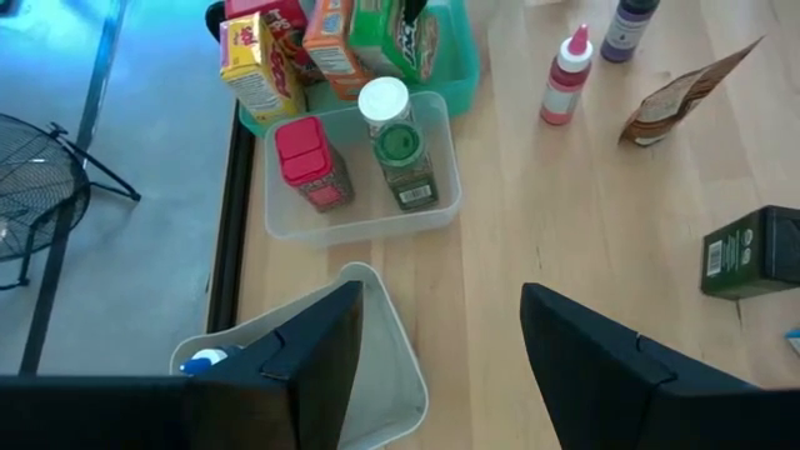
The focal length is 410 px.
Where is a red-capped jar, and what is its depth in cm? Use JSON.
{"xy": [313, 161], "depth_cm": 37.3}
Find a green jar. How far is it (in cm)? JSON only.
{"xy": [401, 151], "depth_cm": 33.4}
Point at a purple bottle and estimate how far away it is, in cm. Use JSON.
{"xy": [620, 38], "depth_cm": 41.6}
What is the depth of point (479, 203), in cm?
42.3
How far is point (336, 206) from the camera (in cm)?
44.0
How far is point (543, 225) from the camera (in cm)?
40.4
